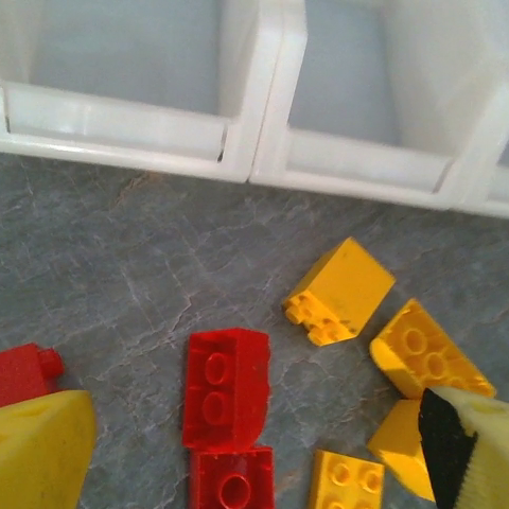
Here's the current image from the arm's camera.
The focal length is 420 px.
[request] In a photo editor, should I drag the studded yellow brick at (431, 351) left or right to bring it horizontally closer to the sloped yellow brick at (338, 292)?
[reply] left
[request] Which direction, as seen by the camera, would carry the studded yellow brick at (431, 351) away from the red lego at (224, 387) rather than toward it: left or right?
[reply] right
[request] Would the claim 'the red lego at (224, 387) sits to the left of the sloped yellow brick at (338, 292) from the camera's view' be accurate?
[reply] yes
